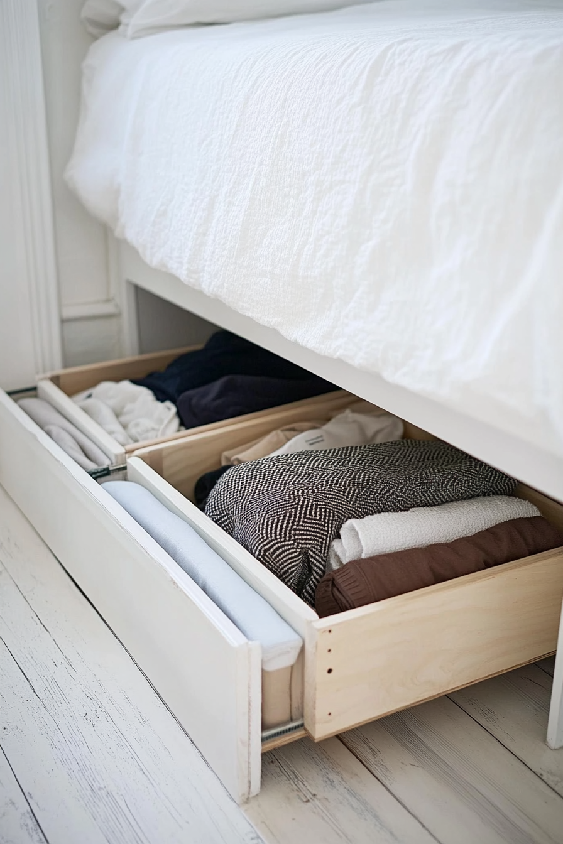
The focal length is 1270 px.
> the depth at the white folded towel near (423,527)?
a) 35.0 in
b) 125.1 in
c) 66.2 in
c
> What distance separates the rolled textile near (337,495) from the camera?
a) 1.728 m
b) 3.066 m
a
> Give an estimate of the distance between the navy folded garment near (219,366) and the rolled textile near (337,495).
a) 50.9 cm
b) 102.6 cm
a
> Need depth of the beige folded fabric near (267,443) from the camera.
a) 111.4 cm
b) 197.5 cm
b
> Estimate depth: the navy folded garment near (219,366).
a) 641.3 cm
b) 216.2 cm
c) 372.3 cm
b
